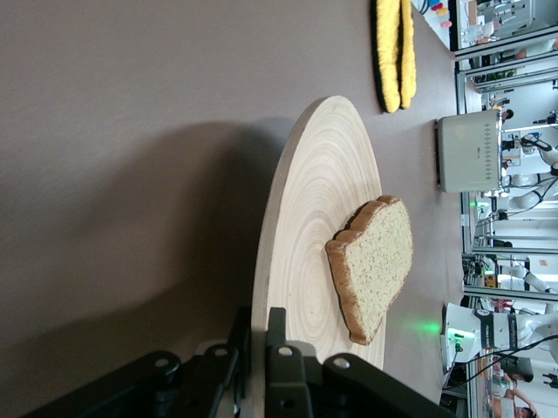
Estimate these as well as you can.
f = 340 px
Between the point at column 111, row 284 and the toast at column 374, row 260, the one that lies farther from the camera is the toast at column 374, row 260.
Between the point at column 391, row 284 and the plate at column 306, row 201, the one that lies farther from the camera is the point at column 391, row 284.
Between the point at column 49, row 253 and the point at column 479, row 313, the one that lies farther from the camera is the point at column 479, row 313.
